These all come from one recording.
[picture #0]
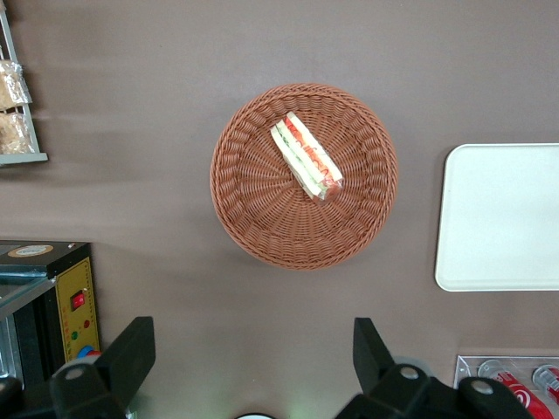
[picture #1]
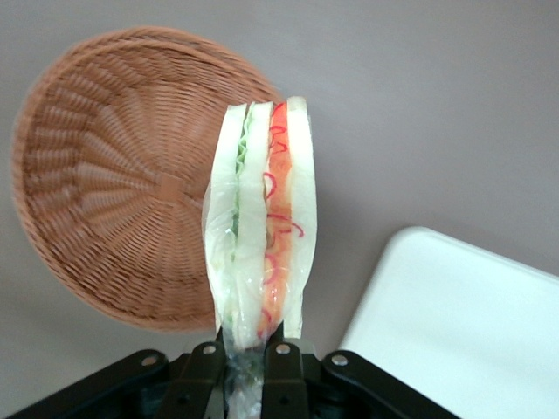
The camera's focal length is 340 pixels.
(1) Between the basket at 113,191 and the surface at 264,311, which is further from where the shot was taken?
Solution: The basket at 113,191.
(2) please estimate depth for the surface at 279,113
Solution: ~176 mm.
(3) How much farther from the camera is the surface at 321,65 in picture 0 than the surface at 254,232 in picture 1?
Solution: 402 mm.
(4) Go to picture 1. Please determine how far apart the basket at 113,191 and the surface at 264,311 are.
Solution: ~297 mm.
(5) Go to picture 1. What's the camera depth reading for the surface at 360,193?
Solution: ~364 mm.
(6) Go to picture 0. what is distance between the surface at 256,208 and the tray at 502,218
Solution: ~434 mm.
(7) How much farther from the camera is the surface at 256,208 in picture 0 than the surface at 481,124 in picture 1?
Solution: 240 mm.
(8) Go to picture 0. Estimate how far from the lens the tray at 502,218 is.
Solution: ~594 mm.
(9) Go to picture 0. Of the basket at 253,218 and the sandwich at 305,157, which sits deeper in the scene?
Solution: The basket.
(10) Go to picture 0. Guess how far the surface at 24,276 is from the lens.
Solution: ~501 mm.
